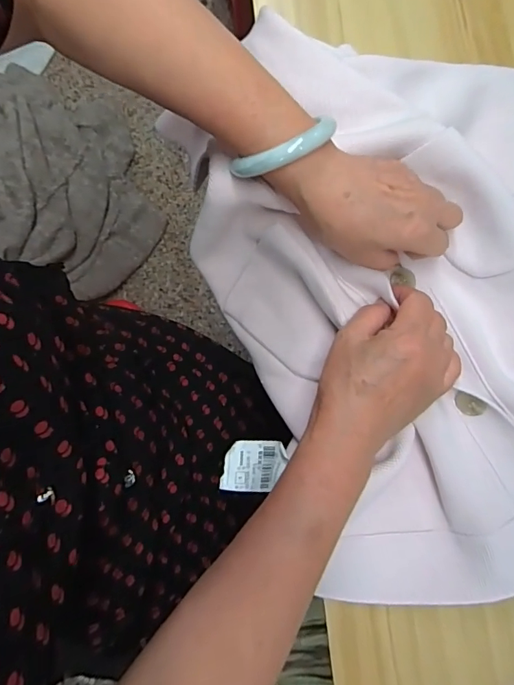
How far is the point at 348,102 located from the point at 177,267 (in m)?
0.865

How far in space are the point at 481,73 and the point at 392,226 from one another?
19.3 cm

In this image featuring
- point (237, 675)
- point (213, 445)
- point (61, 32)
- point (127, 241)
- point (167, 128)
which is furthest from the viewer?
point (127, 241)

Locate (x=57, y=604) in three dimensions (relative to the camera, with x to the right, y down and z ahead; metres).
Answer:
(-0.103, 0.133, 0.275)

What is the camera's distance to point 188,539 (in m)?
0.460

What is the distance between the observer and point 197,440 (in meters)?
0.487

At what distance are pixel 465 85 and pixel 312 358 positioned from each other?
0.255 meters

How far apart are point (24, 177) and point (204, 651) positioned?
0.987m

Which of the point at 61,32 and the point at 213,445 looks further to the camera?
the point at 213,445

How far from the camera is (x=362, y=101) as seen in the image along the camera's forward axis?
0.291 m

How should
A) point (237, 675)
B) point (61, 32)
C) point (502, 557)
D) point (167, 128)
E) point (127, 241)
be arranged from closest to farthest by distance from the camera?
point (61, 32) → point (237, 675) → point (502, 557) → point (167, 128) → point (127, 241)

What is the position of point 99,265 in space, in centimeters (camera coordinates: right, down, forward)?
(-35.9, -19.6, 107.7)

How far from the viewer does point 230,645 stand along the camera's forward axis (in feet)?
0.855

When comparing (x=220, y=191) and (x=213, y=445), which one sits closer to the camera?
(x=220, y=191)

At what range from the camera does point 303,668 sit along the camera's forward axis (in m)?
1.042

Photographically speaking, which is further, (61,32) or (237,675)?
(237,675)

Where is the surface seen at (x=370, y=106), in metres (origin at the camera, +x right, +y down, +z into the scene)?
(0.082, -0.170, 0.292)

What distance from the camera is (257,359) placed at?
0.360 meters

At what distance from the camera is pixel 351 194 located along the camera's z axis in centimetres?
25.9

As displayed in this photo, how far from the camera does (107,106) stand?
1.142 meters

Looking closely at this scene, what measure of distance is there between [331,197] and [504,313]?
0.537ft

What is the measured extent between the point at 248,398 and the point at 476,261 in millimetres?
281

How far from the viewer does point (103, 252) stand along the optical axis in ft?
3.563
